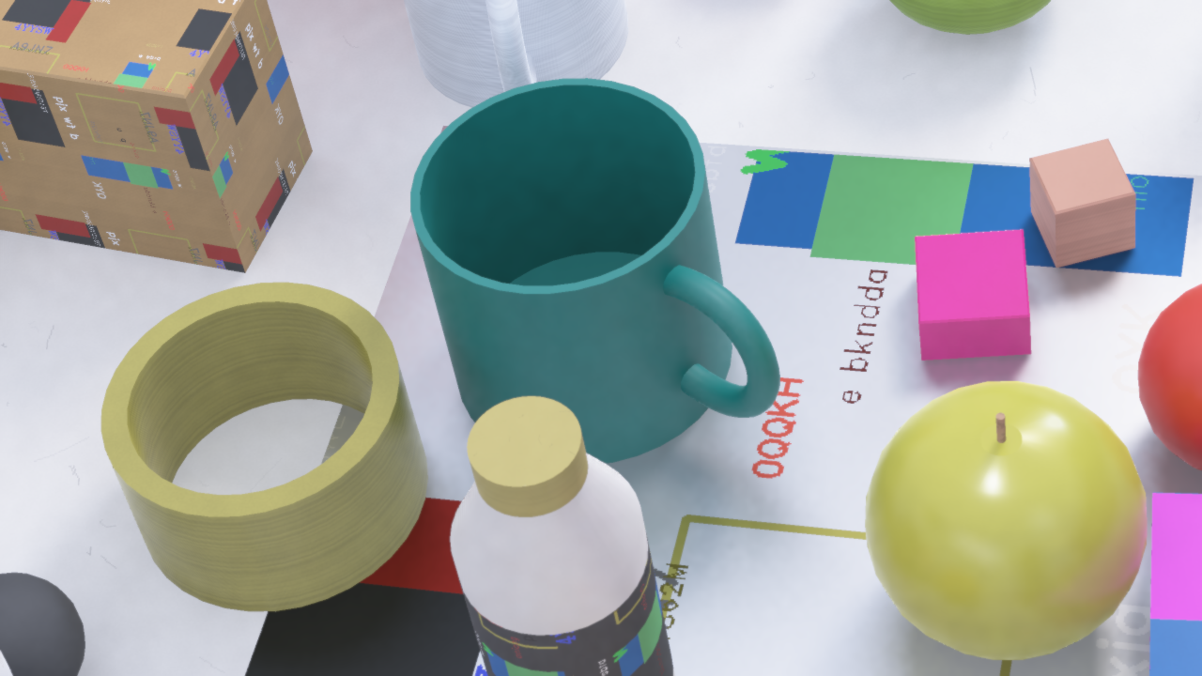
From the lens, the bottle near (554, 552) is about 0.734 meters away.
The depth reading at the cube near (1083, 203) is 0.887 meters.
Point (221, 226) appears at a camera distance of 0.938 meters.
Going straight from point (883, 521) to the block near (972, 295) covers 0.121 meters.
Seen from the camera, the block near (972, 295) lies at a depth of 0.879 meters.
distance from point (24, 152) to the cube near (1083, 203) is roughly 0.350 meters
